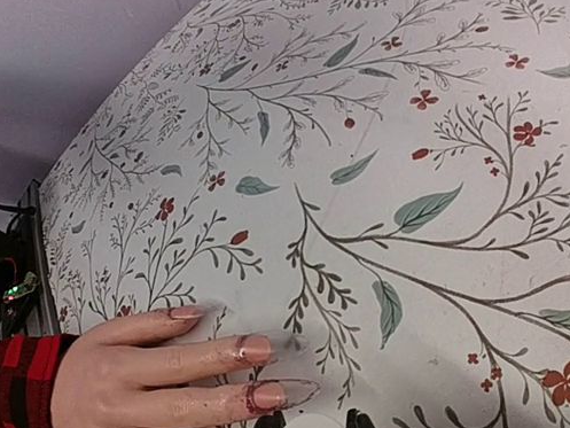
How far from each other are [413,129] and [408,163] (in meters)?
0.021

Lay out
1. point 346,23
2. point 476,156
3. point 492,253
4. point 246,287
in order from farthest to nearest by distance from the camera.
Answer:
point 346,23
point 246,287
point 476,156
point 492,253

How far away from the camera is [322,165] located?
199mm

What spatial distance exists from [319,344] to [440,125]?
0.114 meters

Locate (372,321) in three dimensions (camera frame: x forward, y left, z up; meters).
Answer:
(0.142, -0.033, -0.041)

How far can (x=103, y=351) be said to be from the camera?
17.5 cm

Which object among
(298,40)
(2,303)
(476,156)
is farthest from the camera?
(2,303)

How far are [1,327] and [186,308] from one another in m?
0.314

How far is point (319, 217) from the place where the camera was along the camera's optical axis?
0.598 feet

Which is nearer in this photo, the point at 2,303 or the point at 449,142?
the point at 449,142

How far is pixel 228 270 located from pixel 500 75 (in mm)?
170

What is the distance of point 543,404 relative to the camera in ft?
0.304

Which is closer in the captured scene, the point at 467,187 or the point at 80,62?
the point at 467,187

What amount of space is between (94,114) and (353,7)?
0.405 meters

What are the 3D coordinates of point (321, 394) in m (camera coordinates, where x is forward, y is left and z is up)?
(0.137, -0.013, -0.068)

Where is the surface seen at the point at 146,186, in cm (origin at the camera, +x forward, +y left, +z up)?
(29.5, 10.9, 2.2)

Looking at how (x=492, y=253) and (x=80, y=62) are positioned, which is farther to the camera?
(x=80, y=62)

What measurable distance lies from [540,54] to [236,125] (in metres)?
0.196

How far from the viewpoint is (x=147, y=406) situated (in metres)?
0.145

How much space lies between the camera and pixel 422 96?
0.187m

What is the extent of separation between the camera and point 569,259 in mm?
110

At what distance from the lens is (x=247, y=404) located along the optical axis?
0.124 meters

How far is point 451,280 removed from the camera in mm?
133
